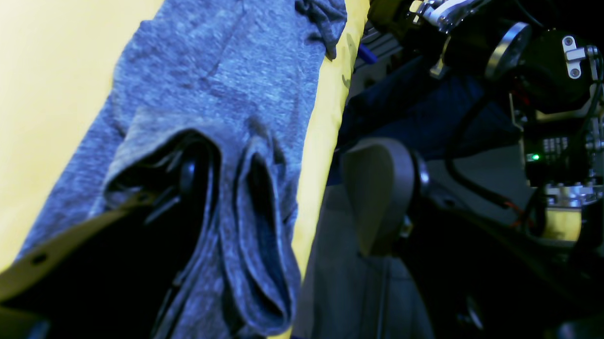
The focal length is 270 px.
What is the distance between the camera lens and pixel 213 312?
13.9cm

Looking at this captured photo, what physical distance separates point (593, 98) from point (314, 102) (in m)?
0.246

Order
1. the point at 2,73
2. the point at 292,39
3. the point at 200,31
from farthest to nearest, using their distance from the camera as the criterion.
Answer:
the point at 292,39
the point at 200,31
the point at 2,73

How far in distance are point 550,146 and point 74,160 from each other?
1.218ft

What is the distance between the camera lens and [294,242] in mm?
232

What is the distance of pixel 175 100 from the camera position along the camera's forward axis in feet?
0.586

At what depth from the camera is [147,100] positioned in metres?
0.166

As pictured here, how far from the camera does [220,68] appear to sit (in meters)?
0.210

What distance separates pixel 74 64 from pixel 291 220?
0.577 ft

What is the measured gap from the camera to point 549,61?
9.10 inches

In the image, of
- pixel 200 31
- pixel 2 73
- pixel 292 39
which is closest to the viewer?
pixel 2 73

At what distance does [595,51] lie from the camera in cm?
22.3

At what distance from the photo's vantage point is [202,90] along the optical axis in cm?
19.5

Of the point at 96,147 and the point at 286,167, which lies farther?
the point at 286,167

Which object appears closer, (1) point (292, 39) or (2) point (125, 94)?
(2) point (125, 94)

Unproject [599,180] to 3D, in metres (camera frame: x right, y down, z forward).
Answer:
(0.271, 0.010, 0.237)

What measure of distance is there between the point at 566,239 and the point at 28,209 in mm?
400

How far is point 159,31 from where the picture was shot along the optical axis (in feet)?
0.593

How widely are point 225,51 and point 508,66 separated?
24.6cm

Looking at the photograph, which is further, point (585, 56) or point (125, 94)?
point (585, 56)

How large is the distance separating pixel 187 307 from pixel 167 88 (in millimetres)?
134

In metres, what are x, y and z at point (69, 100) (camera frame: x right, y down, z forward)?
(-0.123, -0.036, 0.140)

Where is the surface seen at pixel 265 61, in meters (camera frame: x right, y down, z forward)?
(-0.033, -0.098, 0.244)
